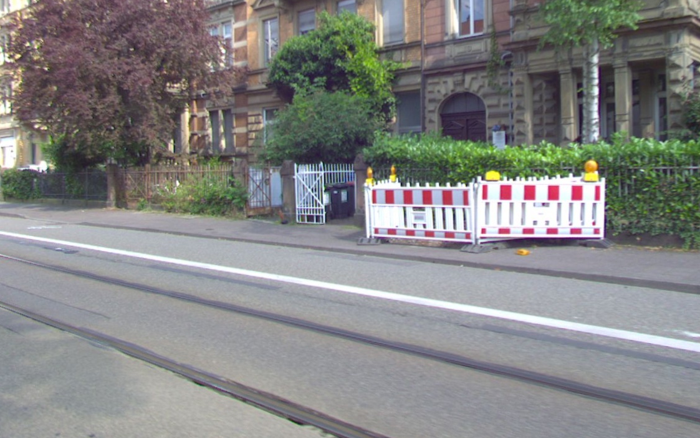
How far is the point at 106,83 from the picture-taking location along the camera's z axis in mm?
21133

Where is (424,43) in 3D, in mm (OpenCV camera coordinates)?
(2422, -5548, 19810)

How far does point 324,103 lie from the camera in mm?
18619

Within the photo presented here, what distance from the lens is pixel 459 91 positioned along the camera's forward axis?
19064 millimetres

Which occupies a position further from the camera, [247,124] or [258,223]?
[247,124]

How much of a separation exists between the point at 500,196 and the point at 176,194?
42.3ft

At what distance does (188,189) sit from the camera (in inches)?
747

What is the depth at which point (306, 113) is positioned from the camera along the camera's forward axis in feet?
60.6

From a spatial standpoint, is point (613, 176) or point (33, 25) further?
point (33, 25)

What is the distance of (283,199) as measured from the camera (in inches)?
722

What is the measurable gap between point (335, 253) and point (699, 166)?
5999 mm

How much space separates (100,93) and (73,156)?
3429mm

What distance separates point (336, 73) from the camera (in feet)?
67.2

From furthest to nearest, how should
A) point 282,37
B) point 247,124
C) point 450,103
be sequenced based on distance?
point 247,124
point 282,37
point 450,103

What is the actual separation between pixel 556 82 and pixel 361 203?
688 cm

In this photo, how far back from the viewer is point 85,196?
2394 centimetres

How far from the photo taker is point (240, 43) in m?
26.6

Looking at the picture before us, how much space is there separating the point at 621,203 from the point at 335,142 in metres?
9.71

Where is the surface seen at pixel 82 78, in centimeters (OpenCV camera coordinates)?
(-917, -469, 2128)

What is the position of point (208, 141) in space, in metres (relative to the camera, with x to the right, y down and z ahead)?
(-6.52, -3.45, 28.67)

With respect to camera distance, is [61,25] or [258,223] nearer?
[258,223]

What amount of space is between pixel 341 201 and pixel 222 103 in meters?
10.3

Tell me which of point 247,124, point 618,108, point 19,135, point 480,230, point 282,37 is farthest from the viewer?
point 19,135
